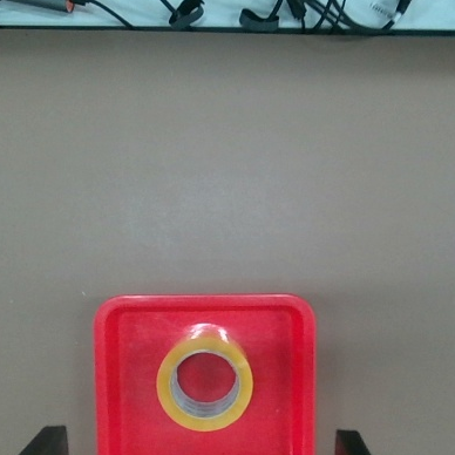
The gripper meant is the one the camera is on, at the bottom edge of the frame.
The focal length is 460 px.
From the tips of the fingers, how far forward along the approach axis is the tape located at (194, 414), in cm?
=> 35.6 centimeters
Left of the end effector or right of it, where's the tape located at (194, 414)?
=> left
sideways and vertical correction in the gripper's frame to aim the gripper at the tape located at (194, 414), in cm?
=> left by 3.4 centimeters, down by 14.7 centimeters
